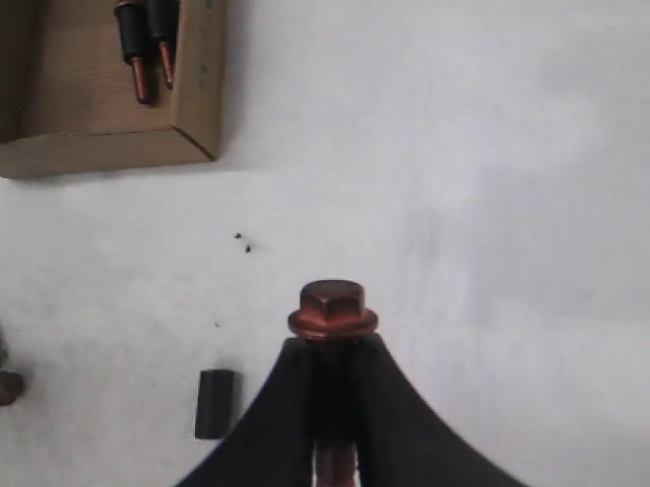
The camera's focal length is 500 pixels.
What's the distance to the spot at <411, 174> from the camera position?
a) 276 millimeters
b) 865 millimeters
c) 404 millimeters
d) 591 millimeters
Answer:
a) 276 millimeters
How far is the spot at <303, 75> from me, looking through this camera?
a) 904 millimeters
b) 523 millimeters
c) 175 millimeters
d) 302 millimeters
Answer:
d) 302 millimeters
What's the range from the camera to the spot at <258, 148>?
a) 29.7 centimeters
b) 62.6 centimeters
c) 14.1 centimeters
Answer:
a) 29.7 centimeters
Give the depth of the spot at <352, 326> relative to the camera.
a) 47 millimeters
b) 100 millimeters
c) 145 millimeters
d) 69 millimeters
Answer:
b) 100 millimeters
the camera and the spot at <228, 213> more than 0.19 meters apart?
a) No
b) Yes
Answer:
b) Yes
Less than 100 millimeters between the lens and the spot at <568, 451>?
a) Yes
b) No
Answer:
b) No
